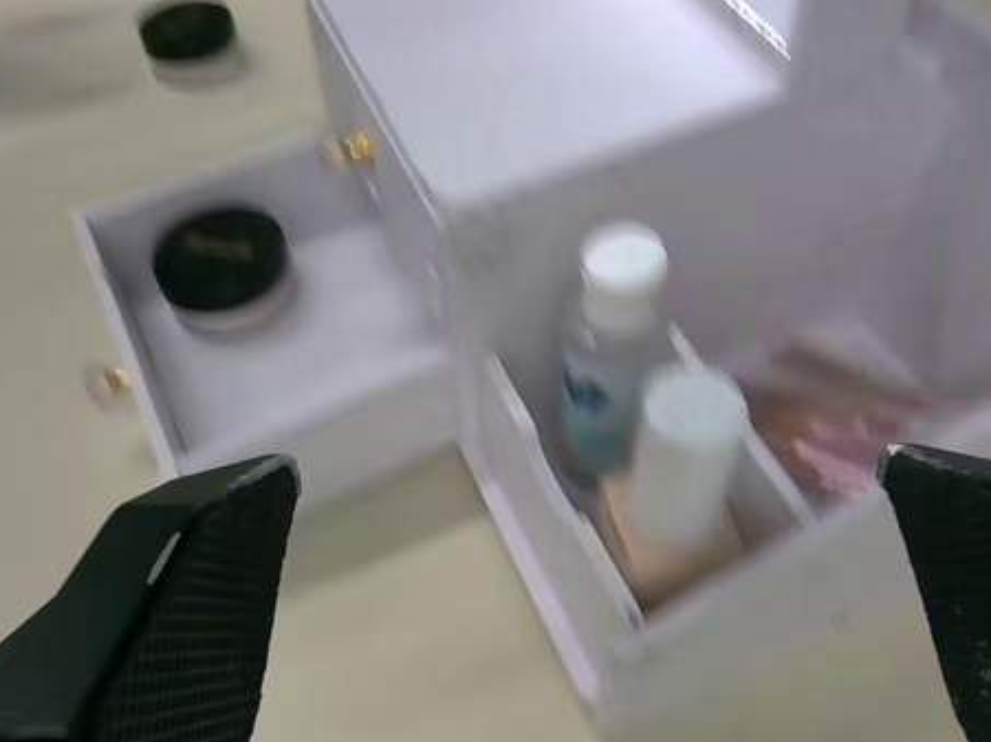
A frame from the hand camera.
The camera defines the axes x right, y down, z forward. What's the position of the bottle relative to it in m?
(0.029, -0.022, 0.230)
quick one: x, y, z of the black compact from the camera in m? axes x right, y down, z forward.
(-0.107, -0.053, 0.323)
